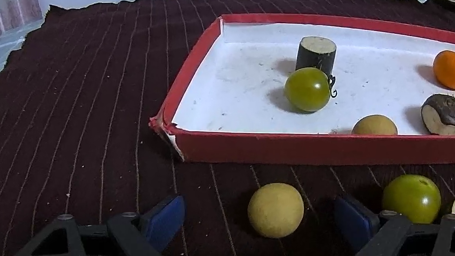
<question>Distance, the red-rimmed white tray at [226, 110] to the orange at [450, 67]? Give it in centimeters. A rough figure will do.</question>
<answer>21</answer>
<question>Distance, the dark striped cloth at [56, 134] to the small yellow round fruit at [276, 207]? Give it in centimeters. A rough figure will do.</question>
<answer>20</answer>
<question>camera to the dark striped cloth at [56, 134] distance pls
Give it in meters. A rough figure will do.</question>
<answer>0.21</answer>
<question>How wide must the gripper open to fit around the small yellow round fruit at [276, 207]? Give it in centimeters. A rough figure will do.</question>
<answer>3</answer>
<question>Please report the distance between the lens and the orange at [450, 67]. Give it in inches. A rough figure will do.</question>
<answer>9</answer>
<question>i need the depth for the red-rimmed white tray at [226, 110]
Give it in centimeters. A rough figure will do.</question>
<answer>23</answer>
